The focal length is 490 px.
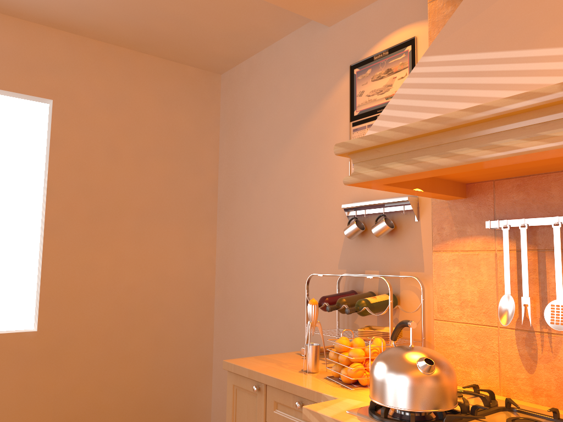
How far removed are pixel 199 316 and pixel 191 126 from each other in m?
1.34

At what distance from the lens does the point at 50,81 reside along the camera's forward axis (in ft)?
9.58

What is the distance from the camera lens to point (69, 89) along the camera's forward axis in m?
2.98

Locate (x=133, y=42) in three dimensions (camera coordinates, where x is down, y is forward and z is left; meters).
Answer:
(-1.08, 3.13, 0.95)

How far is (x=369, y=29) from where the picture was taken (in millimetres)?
2437

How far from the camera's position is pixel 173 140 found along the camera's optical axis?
337 centimetres

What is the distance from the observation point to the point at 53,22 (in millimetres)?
2888

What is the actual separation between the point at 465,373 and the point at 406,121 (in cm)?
93

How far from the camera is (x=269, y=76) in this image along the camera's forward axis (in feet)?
10.3

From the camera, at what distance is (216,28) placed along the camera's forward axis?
115 inches

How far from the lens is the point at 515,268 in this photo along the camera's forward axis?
5.25ft

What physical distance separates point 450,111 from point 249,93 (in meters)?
2.19

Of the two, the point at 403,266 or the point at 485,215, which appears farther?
the point at 403,266

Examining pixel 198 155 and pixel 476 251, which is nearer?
pixel 476 251

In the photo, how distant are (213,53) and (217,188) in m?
0.94

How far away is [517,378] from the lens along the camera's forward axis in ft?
5.14

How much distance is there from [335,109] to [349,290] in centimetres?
95

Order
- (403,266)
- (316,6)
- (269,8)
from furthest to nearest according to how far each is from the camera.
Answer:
(269,8)
(316,6)
(403,266)

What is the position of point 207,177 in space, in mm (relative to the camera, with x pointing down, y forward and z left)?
(-239, 3508, 536)

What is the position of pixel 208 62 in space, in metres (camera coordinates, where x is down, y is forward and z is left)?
(-1.04, 3.42, 0.52)

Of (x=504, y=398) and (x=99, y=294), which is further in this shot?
(x=99, y=294)

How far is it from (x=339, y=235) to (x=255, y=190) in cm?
84

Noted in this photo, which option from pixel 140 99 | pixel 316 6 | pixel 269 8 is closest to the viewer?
pixel 316 6
